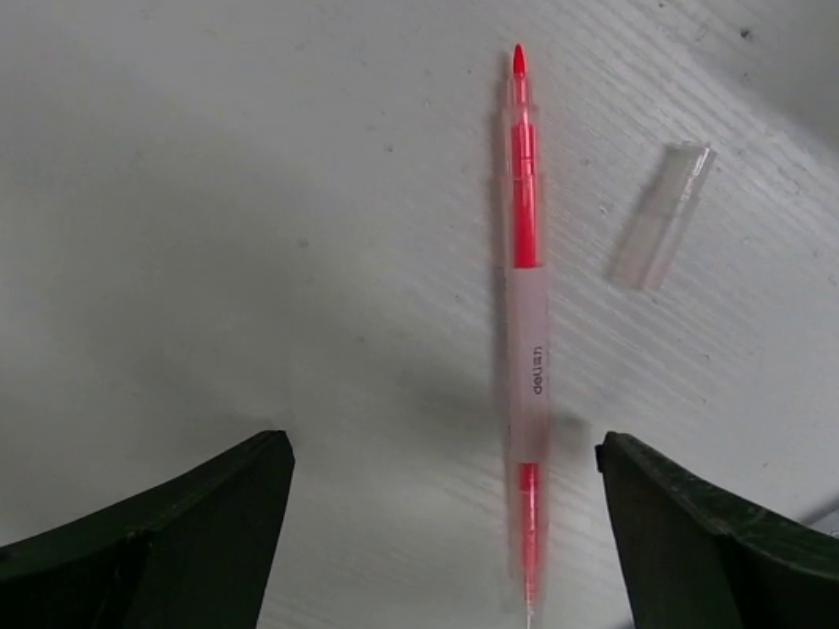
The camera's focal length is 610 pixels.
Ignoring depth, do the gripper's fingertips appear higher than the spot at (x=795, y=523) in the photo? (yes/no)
yes

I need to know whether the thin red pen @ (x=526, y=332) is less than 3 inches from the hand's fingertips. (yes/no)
yes

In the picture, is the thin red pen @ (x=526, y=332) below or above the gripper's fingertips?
above

